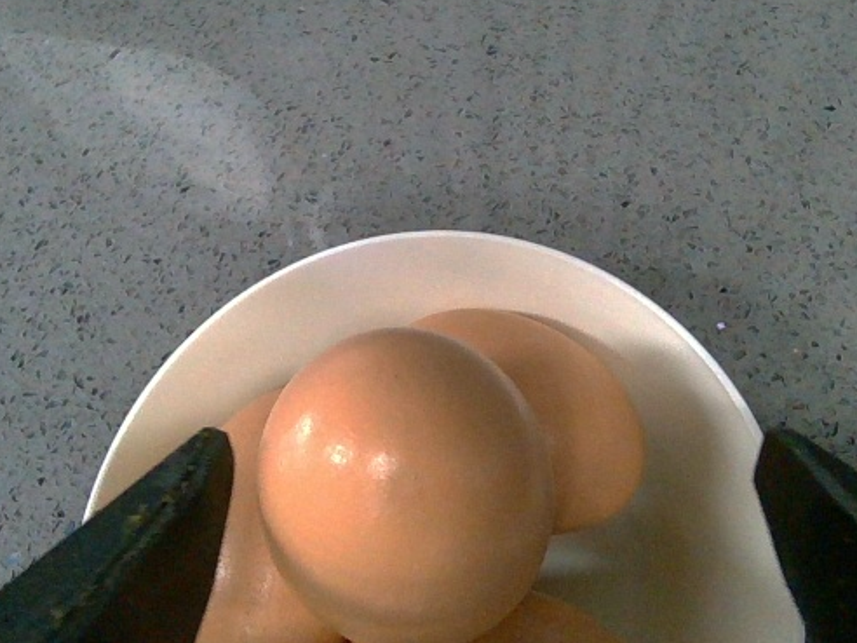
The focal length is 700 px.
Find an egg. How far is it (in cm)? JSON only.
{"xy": [408, 474], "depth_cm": 8.5}
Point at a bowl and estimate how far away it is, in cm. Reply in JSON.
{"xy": [722, 624], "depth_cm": 11.0}
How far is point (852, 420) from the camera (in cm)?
15.7
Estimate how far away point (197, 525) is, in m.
0.088
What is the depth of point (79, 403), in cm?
18.5
